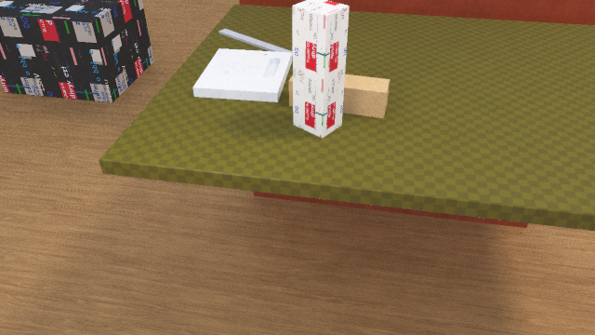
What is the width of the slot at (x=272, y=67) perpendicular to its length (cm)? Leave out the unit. 2.3
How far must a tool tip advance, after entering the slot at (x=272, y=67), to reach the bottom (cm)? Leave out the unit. 1.2
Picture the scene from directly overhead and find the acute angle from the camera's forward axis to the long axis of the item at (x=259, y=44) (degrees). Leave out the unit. 50
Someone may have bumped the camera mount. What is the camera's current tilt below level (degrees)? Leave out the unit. 37
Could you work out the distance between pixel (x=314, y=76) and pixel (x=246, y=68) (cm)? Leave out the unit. 26.6
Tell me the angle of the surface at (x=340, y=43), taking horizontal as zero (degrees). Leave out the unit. 90
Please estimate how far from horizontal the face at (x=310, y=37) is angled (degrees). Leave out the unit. 90
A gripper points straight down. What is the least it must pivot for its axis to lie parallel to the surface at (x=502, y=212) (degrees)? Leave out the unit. 0
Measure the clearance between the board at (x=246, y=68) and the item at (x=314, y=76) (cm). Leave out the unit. 7.3
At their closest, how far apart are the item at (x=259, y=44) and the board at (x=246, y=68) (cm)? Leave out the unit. 1.8
